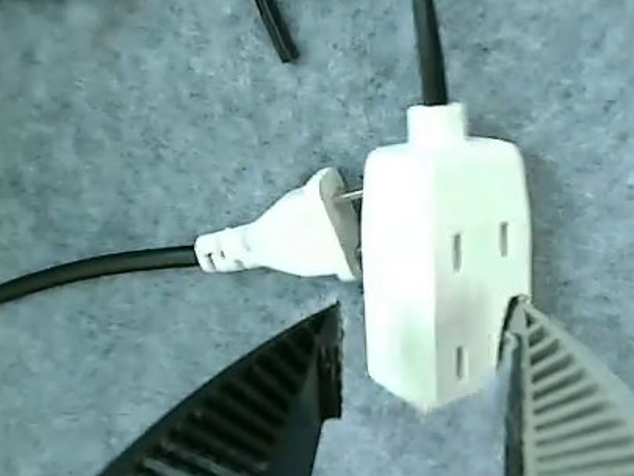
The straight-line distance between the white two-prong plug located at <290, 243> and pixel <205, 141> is 3.1 centimeters.
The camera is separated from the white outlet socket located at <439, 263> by 12.9 centimeters.
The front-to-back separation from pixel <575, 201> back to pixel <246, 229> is 2.4 centimeters.
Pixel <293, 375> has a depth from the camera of 11.3 centimeters.
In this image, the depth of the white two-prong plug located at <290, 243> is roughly 15.8 centimeters.
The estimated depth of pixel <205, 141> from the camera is 16.4 centimeters.
